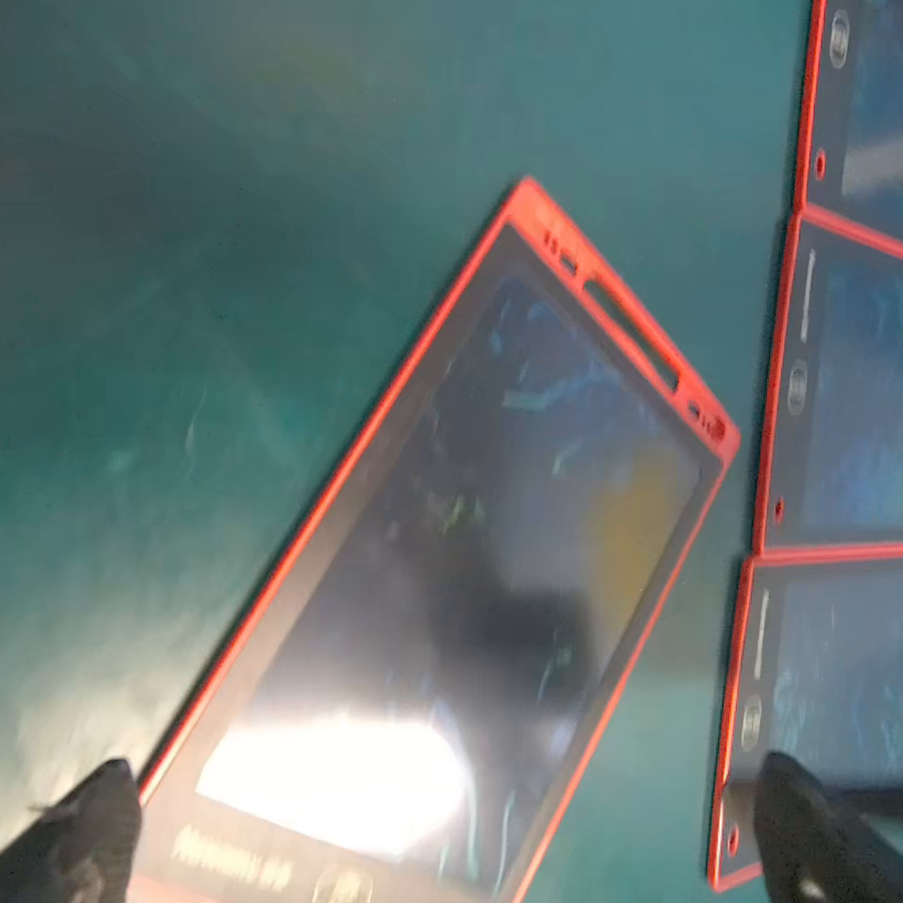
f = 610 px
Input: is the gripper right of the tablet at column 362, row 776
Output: yes
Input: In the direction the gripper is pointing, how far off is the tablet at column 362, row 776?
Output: 6.0 centimetres
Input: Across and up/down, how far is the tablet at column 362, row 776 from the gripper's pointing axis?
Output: 2.6 centimetres left, then 9.2 centimetres down
